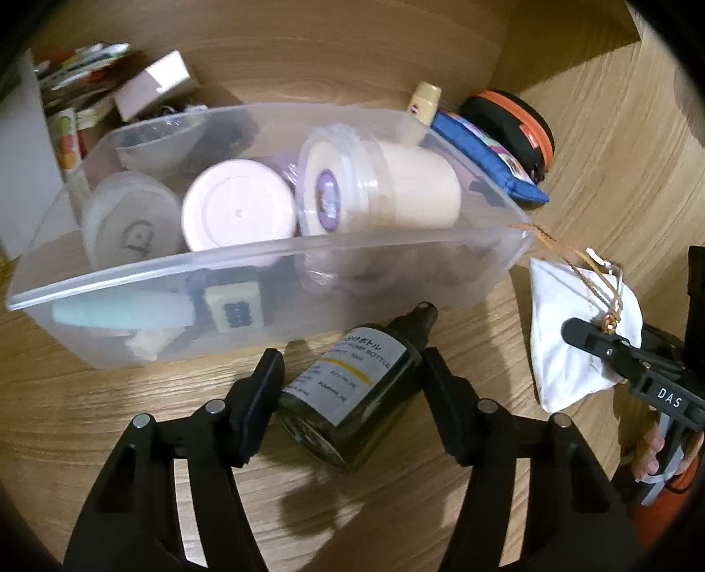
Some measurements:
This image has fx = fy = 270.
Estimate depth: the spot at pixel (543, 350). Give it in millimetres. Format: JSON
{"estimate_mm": 151}
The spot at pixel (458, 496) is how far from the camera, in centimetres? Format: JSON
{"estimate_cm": 10.0}
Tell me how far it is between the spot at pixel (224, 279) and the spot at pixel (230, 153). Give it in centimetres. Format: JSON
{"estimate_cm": 16.0}
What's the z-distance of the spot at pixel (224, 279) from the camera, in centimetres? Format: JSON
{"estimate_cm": 8.0}
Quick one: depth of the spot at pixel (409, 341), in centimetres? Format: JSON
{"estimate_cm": 11.3}
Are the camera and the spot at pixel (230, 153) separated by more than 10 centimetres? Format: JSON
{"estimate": true}
